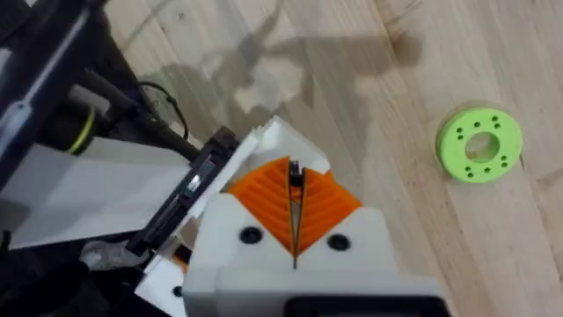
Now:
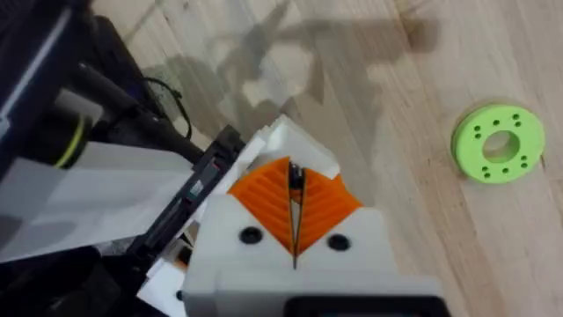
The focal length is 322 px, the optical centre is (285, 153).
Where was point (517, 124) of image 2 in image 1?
[496, 126]
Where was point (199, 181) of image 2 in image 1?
[196, 178]
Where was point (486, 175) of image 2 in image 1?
[469, 175]
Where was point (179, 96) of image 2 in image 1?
[175, 102]
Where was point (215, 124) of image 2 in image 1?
[207, 128]
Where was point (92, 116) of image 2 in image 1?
[101, 109]
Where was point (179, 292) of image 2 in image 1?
[176, 288]
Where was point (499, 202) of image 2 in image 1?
[483, 202]
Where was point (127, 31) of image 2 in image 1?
[123, 39]
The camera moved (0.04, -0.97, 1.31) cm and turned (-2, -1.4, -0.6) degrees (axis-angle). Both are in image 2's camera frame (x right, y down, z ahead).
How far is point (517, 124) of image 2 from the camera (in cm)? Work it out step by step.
Match in image 1: (496, 126)
Lens distortion: small
Corrected for the turn = (496, 126) rotated by (2, 1.4, 0.6) degrees = (509, 116)
Disparity in x = 509 - 517 = -8 px, too small to triangulate
Depth by eye ≈ 34.2 cm
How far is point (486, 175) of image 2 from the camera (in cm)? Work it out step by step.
Match in image 1: (469, 175)
Lens distortion: small
Corrected for the turn = (469, 175) rotated by (2, 1.4, 0.6) degrees = (479, 166)
Disparity in y = 166 - 175 = -9 px, too small to triangulate
Depth by eye ≈ 36.3 cm
